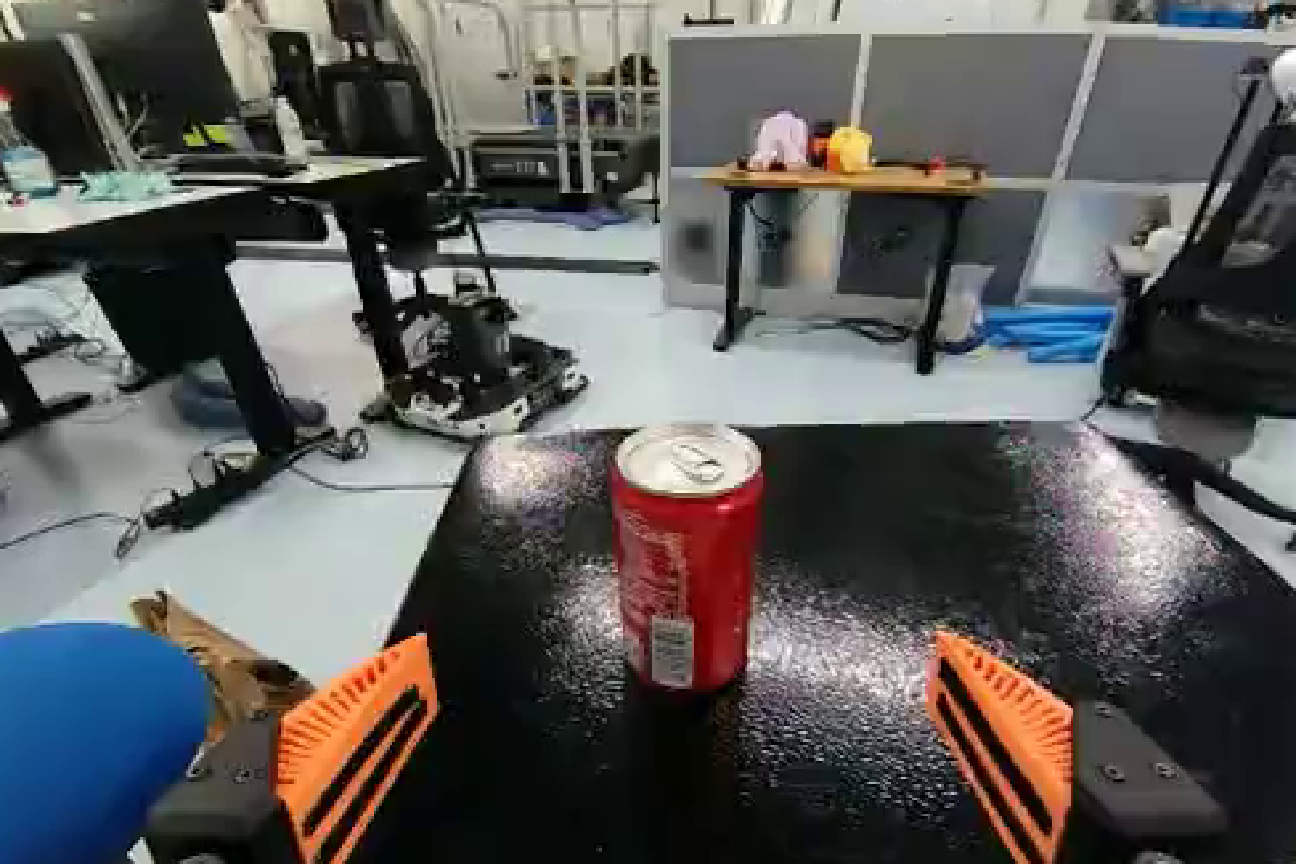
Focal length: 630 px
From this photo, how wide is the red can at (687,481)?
About 5 centimeters.
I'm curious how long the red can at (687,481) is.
Around 11 centimeters, longest side.
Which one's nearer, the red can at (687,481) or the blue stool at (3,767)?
The red can, I think.
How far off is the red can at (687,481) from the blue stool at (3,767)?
Around 59 centimeters, point to point.
